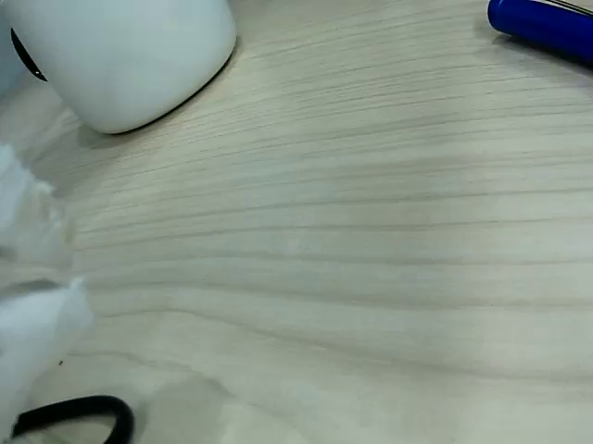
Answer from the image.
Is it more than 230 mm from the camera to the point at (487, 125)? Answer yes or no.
no
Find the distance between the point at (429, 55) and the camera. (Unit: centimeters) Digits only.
15.1
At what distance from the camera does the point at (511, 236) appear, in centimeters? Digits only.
9.7
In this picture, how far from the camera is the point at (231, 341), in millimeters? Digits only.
108
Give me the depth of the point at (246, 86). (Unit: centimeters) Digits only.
18.5
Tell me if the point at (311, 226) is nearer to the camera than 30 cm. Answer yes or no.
yes
